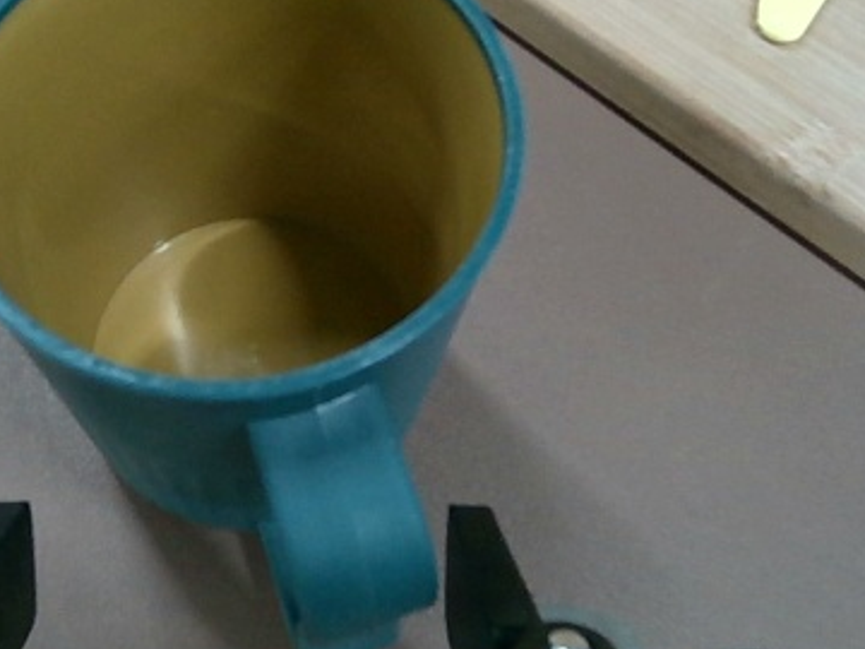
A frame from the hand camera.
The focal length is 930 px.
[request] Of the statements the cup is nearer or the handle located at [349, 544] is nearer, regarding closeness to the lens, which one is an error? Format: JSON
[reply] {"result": "the cup is nearer"}
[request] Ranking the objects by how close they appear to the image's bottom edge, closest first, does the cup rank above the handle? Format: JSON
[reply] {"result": "no"}
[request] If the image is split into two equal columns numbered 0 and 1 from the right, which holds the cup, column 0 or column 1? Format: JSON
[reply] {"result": "column 1"}
